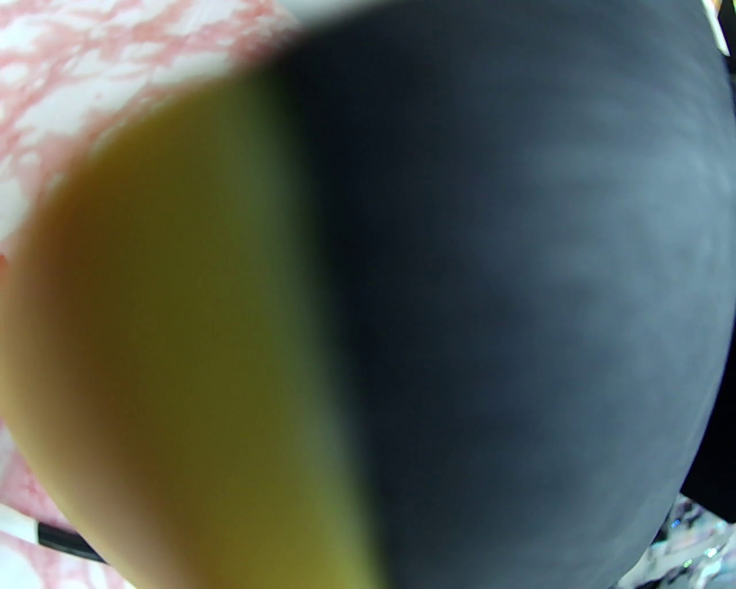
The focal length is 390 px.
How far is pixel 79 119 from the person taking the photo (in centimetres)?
21.1

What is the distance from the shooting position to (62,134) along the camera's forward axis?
0.199m

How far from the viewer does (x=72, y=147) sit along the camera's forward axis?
8.00 inches

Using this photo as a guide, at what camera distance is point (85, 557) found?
0.397ft

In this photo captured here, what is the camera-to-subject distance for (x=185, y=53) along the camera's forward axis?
0.305 m

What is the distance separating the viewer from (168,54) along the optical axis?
0.290 m

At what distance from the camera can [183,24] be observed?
31.7 cm
